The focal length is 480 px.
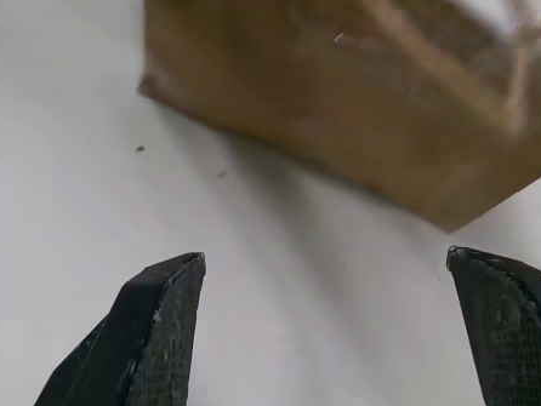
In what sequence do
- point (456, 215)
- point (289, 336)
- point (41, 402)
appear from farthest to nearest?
point (456, 215) > point (289, 336) > point (41, 402)

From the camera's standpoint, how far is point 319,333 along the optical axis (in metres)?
0.21

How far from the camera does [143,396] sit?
6.4cm

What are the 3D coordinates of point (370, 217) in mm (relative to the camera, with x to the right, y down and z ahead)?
(54, 8, 258)

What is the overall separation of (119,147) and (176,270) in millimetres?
157

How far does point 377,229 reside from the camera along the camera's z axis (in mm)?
255

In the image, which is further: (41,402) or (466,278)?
(466,278)

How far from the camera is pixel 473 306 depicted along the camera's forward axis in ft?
0.29

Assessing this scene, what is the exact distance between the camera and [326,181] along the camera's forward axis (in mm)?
259

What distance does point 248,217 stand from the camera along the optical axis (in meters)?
0.23

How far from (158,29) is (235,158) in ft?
0.24

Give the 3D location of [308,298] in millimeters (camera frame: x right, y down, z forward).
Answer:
(18, 44, 215)

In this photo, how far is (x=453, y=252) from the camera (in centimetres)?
10.5

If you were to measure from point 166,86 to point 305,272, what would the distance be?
0.363 ft

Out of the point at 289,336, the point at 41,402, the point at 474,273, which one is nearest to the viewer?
the point at 41,402

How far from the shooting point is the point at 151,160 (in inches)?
9.05

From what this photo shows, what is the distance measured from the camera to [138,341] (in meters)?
0.07

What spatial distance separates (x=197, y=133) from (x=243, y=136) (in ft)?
0.08

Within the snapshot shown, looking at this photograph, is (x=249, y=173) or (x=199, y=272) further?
(x=249, y=173)

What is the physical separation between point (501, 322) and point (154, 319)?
2.22 inches

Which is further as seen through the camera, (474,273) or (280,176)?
(280,176)

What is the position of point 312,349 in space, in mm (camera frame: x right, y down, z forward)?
(18, 62, 200)

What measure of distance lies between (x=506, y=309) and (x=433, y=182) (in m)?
0.17
